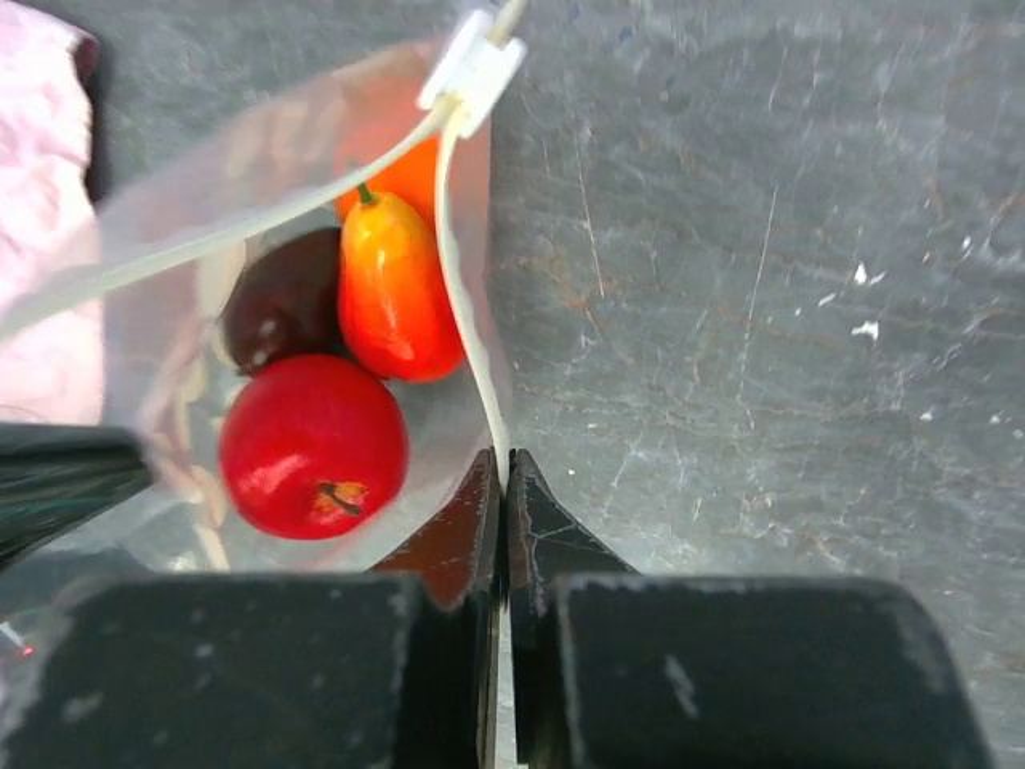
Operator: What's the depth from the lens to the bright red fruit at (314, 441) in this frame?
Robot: approx. 23.7 cm
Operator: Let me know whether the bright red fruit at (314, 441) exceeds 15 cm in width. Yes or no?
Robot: no
